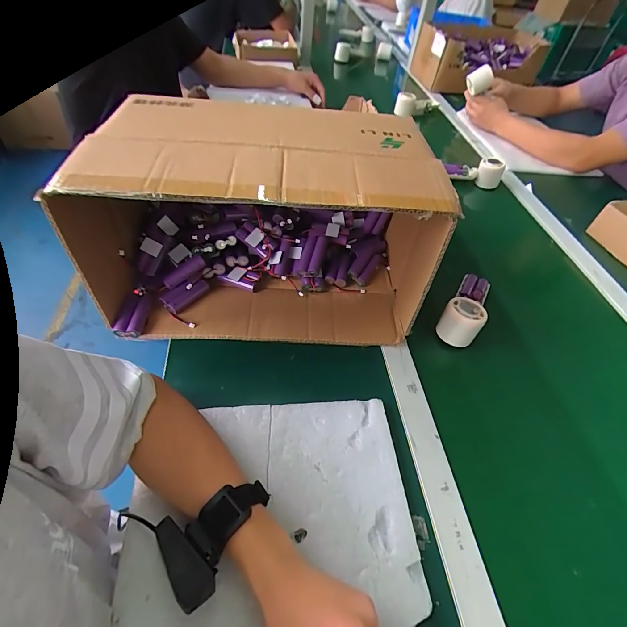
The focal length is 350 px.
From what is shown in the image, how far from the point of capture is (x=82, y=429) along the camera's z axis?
0.276 metres

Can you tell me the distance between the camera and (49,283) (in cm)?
144.0

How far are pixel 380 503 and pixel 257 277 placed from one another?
0.354 m

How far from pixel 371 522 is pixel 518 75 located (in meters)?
1.622

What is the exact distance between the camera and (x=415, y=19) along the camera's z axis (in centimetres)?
138.7

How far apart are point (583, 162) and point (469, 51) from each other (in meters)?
0.715

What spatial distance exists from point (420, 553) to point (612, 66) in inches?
56.34

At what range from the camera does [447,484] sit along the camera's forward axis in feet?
1.284

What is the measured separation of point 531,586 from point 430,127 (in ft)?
3.970

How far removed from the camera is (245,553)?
29.1 centimetres

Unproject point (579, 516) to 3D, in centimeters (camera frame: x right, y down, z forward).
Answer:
(29.5, 22.5, 38.6)

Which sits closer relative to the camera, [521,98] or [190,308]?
[190,308]

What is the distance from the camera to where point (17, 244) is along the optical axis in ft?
4.863

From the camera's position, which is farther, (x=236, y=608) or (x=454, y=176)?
(x=454, y=176)

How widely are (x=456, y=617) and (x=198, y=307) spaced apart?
46.6 centimetres

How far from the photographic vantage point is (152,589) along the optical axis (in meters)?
0.302

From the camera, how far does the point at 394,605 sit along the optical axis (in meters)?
0.311

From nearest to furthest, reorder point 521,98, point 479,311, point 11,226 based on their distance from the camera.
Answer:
point 479,311 → point 521,98 → point 11,226

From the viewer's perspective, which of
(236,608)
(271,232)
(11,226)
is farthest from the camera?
(11,226)

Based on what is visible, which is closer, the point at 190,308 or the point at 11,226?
the point at 190,308

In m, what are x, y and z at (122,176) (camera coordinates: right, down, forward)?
(-0.187, -0.134, 0.341)

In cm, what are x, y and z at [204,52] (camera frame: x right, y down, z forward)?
(-30.0, -71.6, 95.7)

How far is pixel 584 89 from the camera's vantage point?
1087 millimetres
